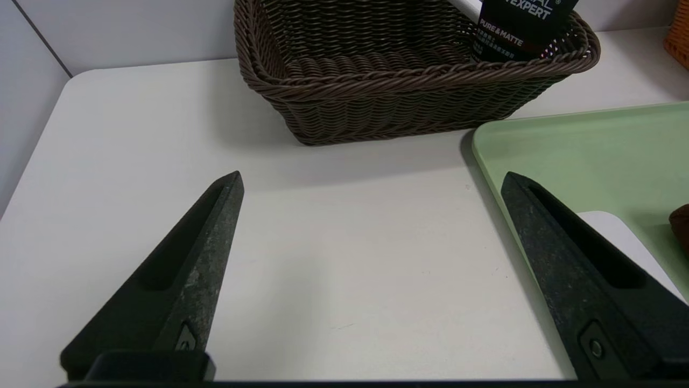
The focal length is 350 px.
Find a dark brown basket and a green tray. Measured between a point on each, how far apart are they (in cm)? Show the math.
Dark brown basket: pixel (355, 63), depth ~ 40.6 cm
Green tray: pixel (606, 158), depth ~ 33.6 cm
Gap in the image plane ~ 26.9 cm
Depth gap = 40.6 - 33.6 = 7.0 cm
Total distance = sqrt(gap in the image plane**2 + depth gap**2) = sqrt(26.9**2 + 7.0**2) = 27.8 cm
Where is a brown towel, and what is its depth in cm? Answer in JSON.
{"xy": [680, 214], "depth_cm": 27.5}
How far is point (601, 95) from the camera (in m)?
0.398
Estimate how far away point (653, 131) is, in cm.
35.8
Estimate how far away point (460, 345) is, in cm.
24.0
